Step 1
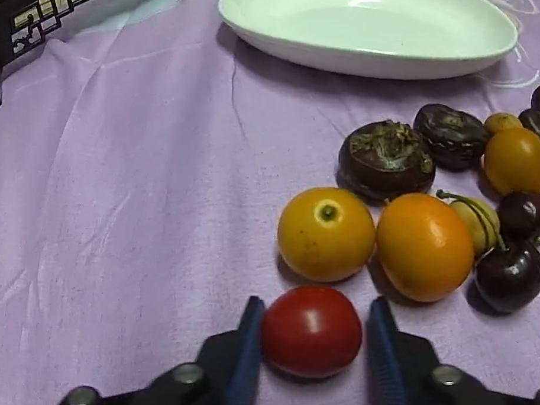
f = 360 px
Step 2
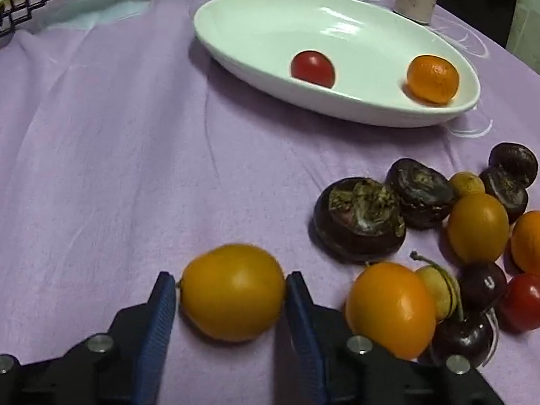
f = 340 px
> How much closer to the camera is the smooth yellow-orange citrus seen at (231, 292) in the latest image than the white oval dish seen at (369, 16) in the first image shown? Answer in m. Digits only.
0.202
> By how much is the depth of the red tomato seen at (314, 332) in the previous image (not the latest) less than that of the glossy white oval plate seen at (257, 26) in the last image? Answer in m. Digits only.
0.208
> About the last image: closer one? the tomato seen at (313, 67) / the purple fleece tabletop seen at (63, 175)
purple fleece tabletop
